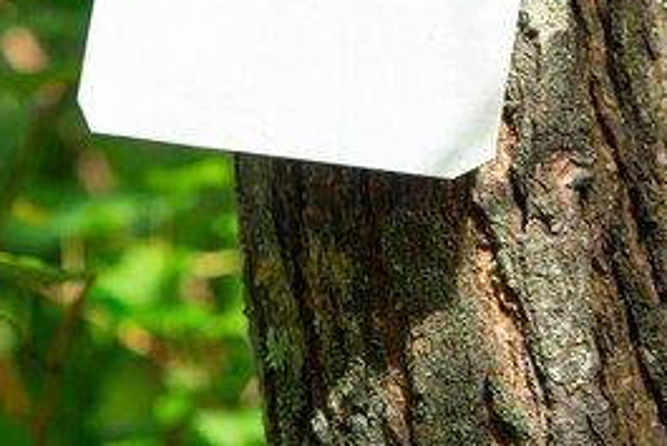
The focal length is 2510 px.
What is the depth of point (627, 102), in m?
0.56
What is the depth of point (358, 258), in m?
0.55
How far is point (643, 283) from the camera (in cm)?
56.0
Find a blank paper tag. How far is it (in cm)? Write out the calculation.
Location: (300, 21)
Opposite edges: (94, 1), (512, 41)
Size in pixels = √((512 − 94)² + (41 − 1)²) = 420 px
Real size ≈ 9.1 cm
Depth = focal length × real size / size in pixels = 2510 × 9.1 / 420 = 54.4 cm
